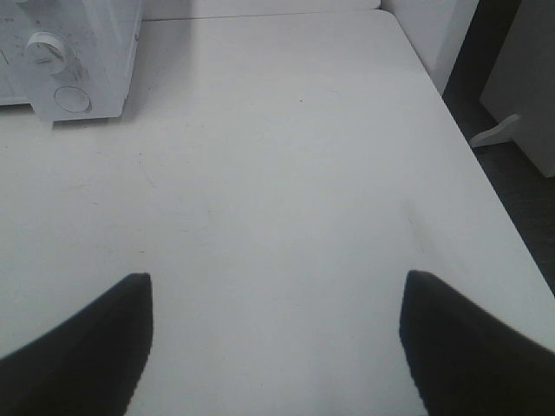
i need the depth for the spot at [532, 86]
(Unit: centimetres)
The camera sees the spot at [532, 86] at a depth of 129.5 centimeters.
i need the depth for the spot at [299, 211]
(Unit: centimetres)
The camera sees the spot at [299, 211] at a depth of 44.3 centimeters.
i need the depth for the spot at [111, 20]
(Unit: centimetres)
The camera sees the spot at [111, 20] at a depth of 48.3 centimeters.
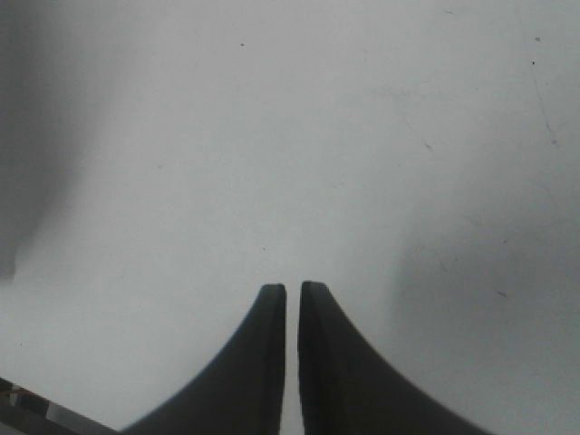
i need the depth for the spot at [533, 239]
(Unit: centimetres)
The camera sees the spot at [533, 239] at a depth of 22.4 centimeters.
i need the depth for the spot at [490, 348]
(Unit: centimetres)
The camera sees the spot at [490, 348] at a depth of 22.3 centimeters.
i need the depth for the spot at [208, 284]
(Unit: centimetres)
The camera sees the spot at [208, 284] at a depth of 25.9 centimeters.
